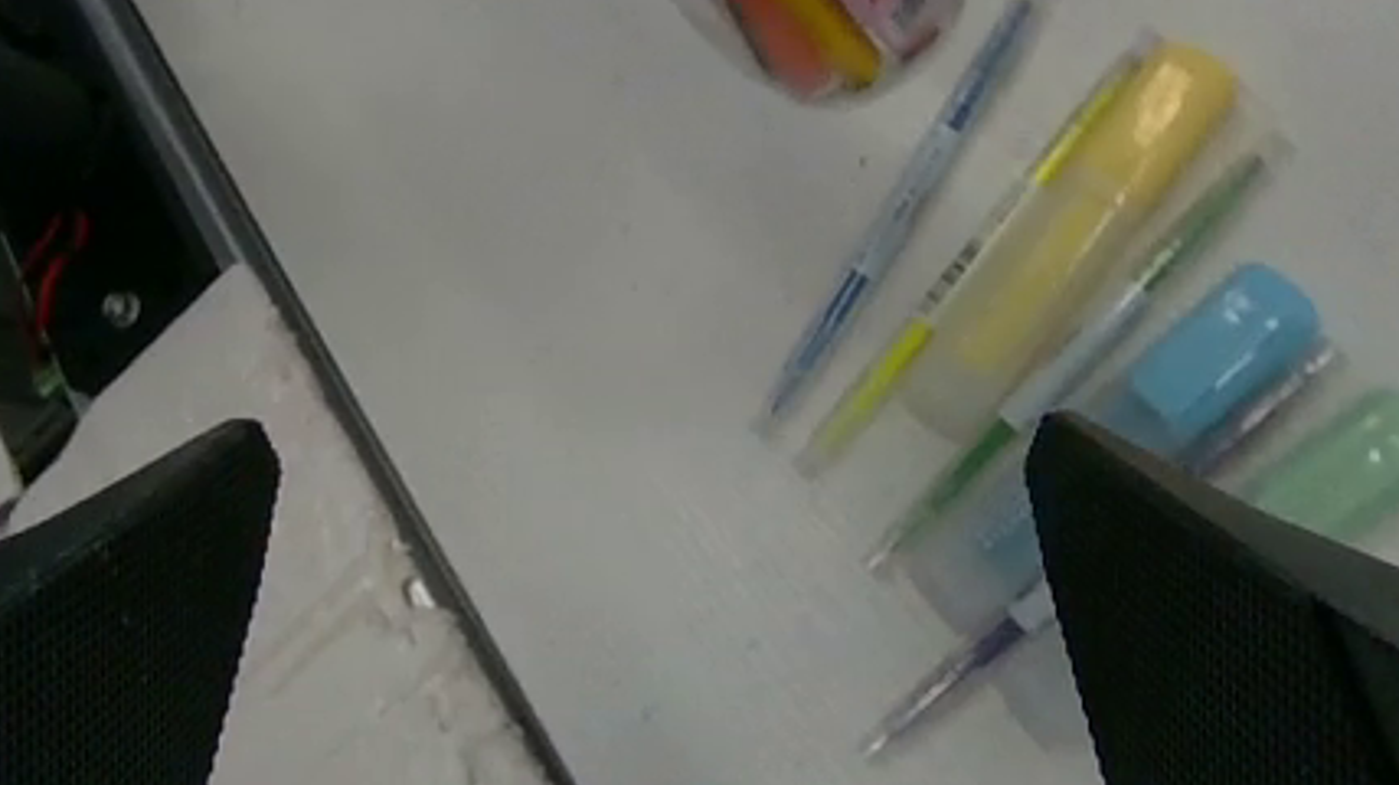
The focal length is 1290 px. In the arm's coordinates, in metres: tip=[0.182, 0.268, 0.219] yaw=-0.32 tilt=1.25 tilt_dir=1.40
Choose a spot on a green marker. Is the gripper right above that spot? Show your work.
Green marker: pixel (1194, 230)
Where the gripper would land: (992, 579)
Error right in the picture ≈ 0.060 m
Error up in the picture ≈ 0.084 m
Picture right, in the arm's axes = (cos(yaw), sin(yaw)) = (cos(-0.32), sin(-0.32)) = (0.949, -0.315)
Picture up, in the arm's axes = (-sin(yaw), cos(yaw)) = (0.315, 0.949)
Move = error right × picture right + error up × picture up = 0.060 × (0.949, -0.315) + 0.084 × (0.315, 0.949) = (0.083, 0.061) m
New position = tip + move = (0.182, 0.268) + (0.083, 0.061) = (0.265, 0.329) m
Distance to move = √(0.083² + 0.061²) = 0.103 m
Lined up (within 0.02 m)? 0.103 ≥ 0.02, so no
